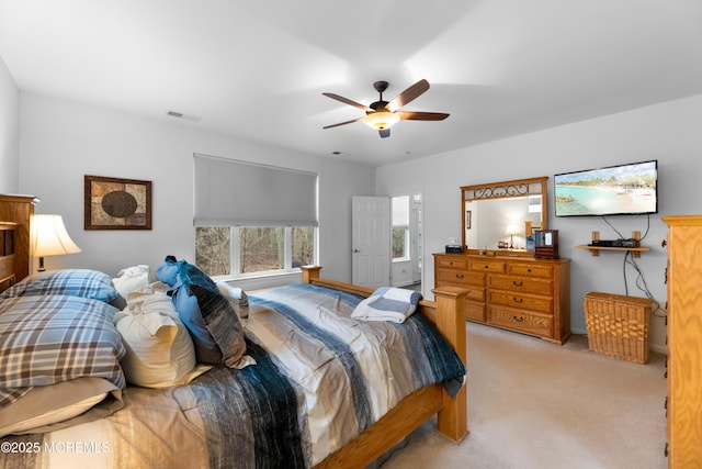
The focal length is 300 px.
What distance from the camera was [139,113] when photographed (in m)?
3.26

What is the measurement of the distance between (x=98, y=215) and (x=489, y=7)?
3879 mm

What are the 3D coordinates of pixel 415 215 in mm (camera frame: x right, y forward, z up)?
(1492, 7055, 434)

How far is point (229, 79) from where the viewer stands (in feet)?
8.40

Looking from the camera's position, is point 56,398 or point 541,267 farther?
point 541,267

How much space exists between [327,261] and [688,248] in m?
4.25

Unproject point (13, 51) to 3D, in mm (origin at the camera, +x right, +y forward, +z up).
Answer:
(-2389, 2148, 1297)

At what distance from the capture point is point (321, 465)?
4.27 feet

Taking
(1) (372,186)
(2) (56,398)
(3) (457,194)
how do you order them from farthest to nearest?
(1) (372,186) > (3) (457,194) > (2) (56,398)

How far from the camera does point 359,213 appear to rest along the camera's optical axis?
215 inches

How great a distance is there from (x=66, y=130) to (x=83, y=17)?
1.69 m

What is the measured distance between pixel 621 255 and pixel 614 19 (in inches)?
101

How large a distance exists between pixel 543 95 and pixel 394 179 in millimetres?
3036

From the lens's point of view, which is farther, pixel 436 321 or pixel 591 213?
pixel 591 213

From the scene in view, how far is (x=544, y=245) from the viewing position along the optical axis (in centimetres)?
367

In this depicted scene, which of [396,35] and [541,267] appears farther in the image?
[541,267]

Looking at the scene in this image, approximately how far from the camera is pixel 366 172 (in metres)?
5.80

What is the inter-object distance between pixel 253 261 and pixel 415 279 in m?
3.98

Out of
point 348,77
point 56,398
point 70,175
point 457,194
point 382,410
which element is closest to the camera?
point 56,398

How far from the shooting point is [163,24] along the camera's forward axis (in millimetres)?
1888

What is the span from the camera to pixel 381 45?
2.09 meters

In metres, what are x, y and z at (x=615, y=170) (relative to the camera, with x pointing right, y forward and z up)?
(2.86, 3.28, 0.69)

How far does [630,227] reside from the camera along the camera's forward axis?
3.31 m
